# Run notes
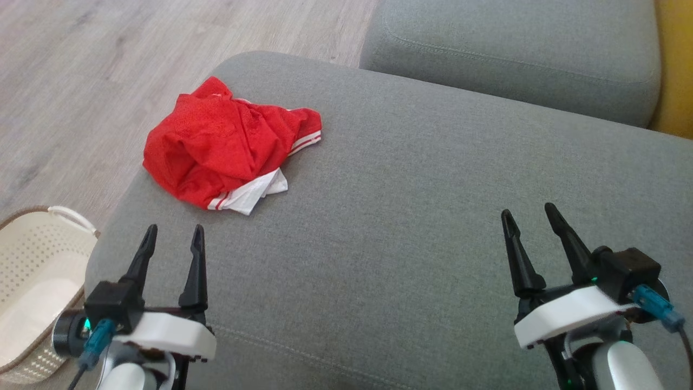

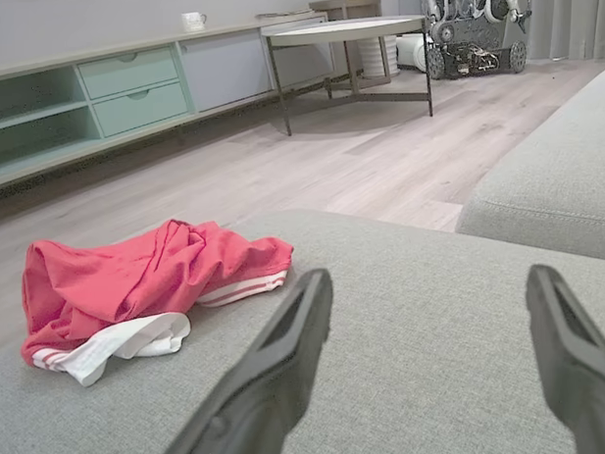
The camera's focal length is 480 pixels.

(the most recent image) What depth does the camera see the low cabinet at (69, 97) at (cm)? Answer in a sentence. Measured from the camera, the low cabinet at (69, 97) is 220.5 centimetres away.
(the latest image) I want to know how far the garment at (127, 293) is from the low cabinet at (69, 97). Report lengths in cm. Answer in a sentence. As the crow flies, the garment at (127, 293) to the low cabinet at (69, 97) is 199.9 centimetres.
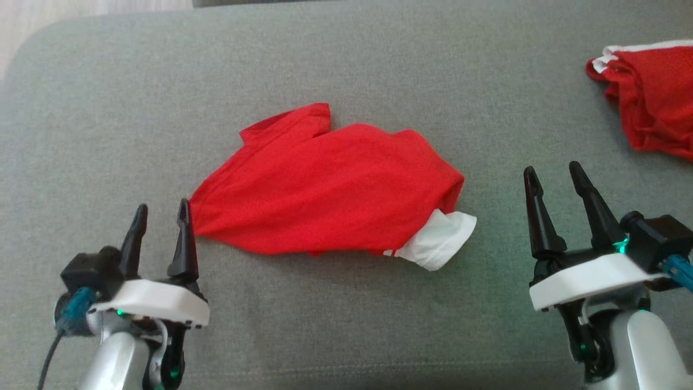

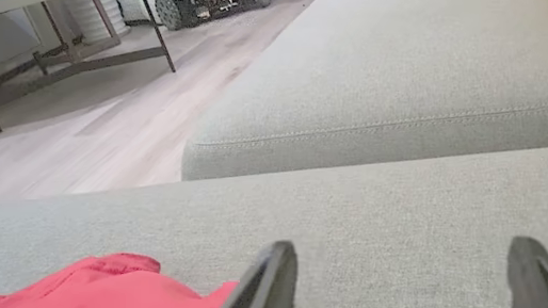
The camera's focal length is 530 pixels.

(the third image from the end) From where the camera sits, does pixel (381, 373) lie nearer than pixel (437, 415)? No.
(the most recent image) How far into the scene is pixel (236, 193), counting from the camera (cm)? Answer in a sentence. Along the camera's viewing axis, pixel (236, 193) is 47.7 centimetres out.
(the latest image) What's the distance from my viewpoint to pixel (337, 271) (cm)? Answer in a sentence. From the lens, pixel (337, 271) is about 31.8 centimetres away.
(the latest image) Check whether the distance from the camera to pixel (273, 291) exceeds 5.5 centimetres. Yes.
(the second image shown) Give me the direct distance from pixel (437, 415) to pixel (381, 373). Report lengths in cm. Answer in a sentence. The distance of pixel (437, 415) from pixel (381, 373) is about 5.6 centimetres.
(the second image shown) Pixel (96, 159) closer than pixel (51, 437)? No.
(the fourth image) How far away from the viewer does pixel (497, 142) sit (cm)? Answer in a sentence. From the lens, pixel (497, 142) is about 57.3 centimetres away.
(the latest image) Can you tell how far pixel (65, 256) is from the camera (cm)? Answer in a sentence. The camera sees pixel (65, 256) at a depth of 45.1 centimetres.
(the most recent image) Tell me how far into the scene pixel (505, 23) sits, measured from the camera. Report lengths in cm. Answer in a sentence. The camera's distance to pixel (505, 23) comes out to 75.6 centimetres.
